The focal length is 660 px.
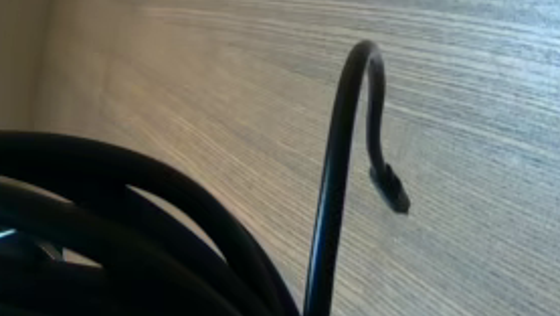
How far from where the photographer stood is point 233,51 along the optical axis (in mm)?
431

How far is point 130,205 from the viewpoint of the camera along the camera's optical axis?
9.2 centimetres

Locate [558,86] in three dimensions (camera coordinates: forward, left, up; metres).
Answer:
(0.234, -0.100, 0.026)

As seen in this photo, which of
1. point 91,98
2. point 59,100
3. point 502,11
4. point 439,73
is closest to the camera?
point 502,11

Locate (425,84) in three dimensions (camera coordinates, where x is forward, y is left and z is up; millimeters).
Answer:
(287, -64, 32)

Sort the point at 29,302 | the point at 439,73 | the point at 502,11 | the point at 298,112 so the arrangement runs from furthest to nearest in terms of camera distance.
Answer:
1. the point at 298,112
2. the point at 439,73
3. the point at 502,11
4. the point at 29,302

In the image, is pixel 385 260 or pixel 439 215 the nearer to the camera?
pixel 439 215

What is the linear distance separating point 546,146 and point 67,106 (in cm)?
59.5

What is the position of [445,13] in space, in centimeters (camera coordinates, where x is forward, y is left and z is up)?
(28.2, -7.2, 6.2)

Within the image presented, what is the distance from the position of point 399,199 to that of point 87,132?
0.443m

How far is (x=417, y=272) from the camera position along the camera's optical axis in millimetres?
282

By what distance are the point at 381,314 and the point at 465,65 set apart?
117 millimetres

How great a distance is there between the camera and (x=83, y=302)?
8.0 centimetres

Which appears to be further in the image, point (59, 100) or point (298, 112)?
point (59, 100)

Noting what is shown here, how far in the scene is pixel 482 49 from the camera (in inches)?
10.38

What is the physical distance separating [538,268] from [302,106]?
0.546 feet

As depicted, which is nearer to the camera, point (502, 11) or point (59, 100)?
point (502, 11)

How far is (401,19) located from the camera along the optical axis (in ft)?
0.999

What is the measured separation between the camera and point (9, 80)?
0.826m

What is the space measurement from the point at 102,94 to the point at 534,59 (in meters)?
0.475

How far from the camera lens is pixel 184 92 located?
19.15 inches

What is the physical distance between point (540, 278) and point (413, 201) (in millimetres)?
69

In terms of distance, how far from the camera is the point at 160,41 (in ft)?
1.739
